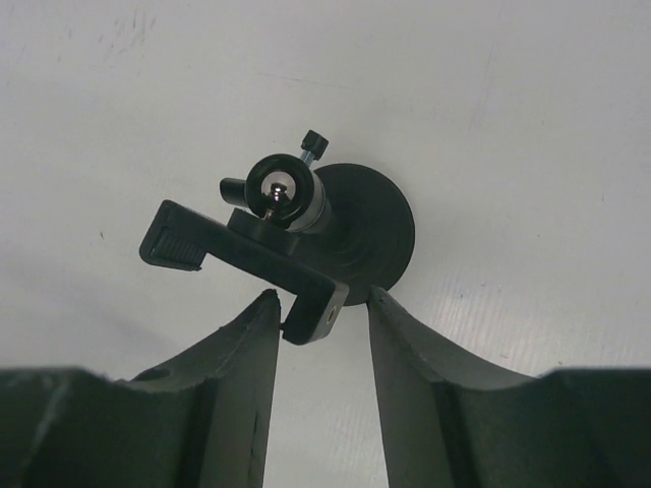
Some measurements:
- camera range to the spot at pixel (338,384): 31 cm
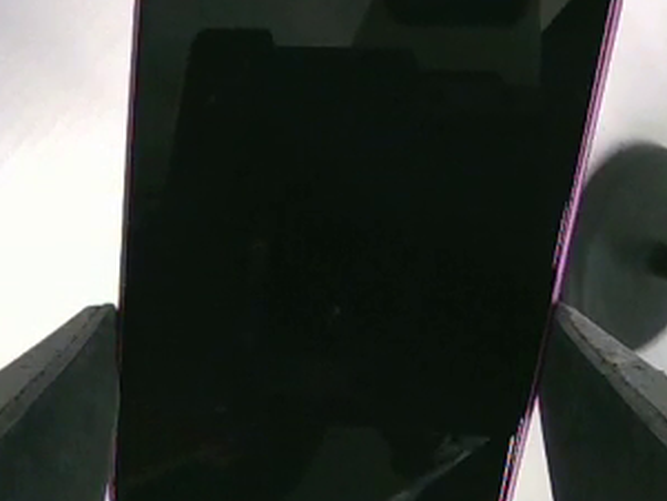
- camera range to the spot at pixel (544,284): 13 cm
